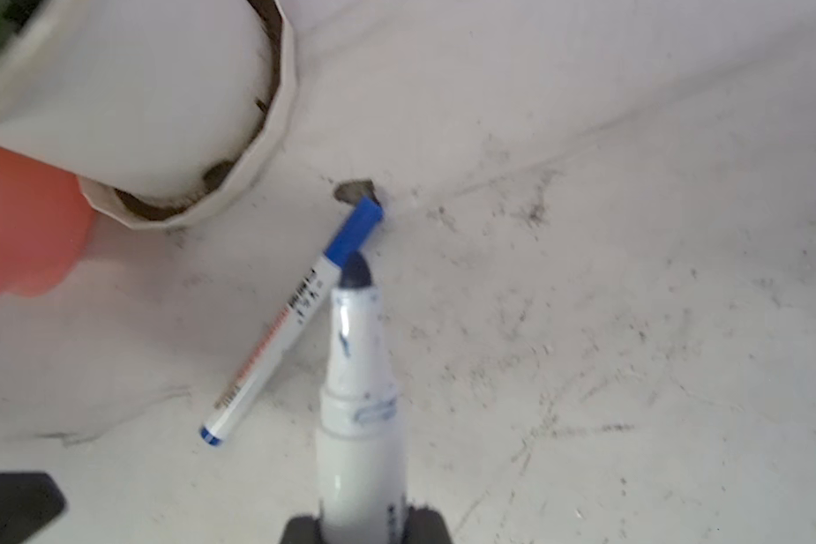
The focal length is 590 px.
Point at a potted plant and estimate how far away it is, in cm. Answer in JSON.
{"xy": [108, 64], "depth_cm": 24.8}
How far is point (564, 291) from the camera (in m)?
0.251
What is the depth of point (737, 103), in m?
0.242
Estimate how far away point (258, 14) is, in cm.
36.2
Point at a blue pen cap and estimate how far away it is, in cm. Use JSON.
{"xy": [361, 223], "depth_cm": 28.9}
